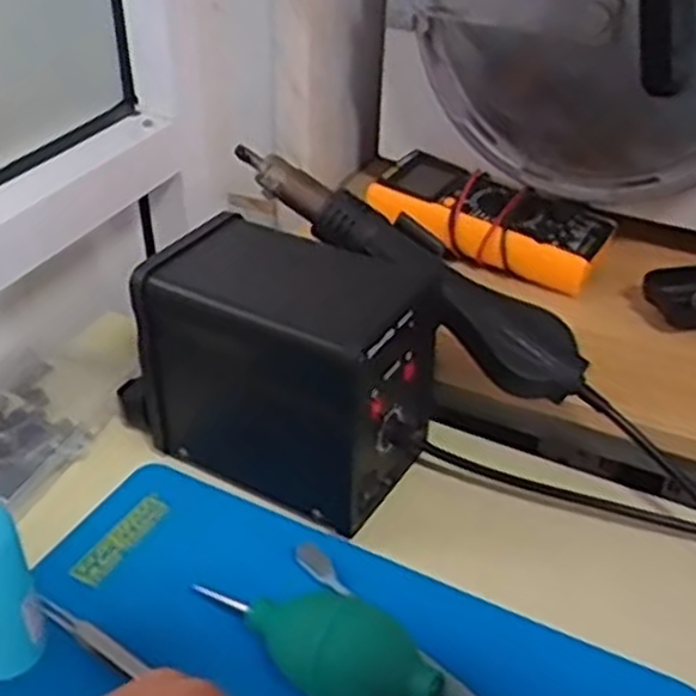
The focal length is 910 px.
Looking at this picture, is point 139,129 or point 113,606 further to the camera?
point 139,129

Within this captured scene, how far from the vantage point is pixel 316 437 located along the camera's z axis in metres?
0.508

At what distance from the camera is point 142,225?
2.550ft

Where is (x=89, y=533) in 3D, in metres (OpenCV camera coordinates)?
(-0.153, 0.110, 0.534)

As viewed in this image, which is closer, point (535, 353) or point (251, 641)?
point (251, 641)

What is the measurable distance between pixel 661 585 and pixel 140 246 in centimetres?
48.6

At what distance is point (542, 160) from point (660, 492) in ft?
0.847

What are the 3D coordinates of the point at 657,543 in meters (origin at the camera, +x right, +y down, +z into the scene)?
(0.181, 0.115, 0.544)

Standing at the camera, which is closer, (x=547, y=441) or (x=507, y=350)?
(x=507, y=350)

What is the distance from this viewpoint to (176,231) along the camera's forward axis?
2.544 ft

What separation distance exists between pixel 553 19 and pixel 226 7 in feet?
0.781

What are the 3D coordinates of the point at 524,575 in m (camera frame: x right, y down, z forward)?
(0.110, 0.143, 0.578)

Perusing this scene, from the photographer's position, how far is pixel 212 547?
521mm

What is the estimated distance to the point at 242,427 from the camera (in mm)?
534

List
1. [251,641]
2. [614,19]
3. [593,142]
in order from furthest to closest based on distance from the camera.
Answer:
1. [593,142]
2. [614,19]
3. [251,641]

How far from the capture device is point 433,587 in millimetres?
504

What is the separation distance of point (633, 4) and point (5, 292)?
18.71 inches

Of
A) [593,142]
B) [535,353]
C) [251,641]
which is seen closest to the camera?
[251,641]

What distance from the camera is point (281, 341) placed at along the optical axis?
0.483 m

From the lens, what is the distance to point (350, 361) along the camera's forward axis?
0.470 m

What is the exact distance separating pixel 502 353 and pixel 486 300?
1.38 inches

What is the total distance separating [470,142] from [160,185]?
0.843ft

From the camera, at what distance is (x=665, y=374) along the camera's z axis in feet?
1.982
